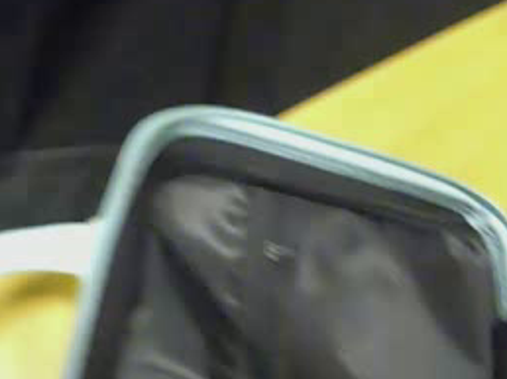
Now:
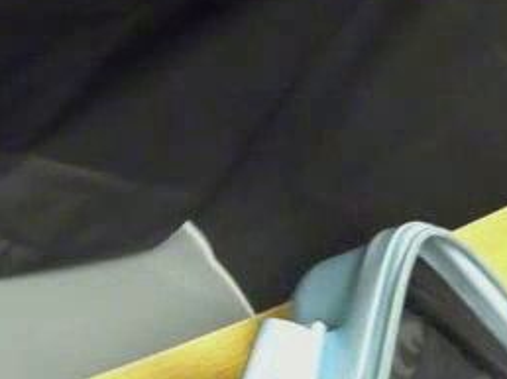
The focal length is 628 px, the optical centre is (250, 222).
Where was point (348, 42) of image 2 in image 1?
out of view
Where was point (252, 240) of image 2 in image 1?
hidden
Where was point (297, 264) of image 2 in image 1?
hidden
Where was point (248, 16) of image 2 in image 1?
out of view
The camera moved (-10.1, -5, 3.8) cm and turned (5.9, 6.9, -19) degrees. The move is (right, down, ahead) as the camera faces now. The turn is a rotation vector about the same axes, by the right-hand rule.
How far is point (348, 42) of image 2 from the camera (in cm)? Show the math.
In image 1: out of view, so can't triangulate
Depth by eye ~ 79.3 cm
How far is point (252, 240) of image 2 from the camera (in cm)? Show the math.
In image 1: hidden, so can't triangulate
Depth by eye ~ 110.2 cm
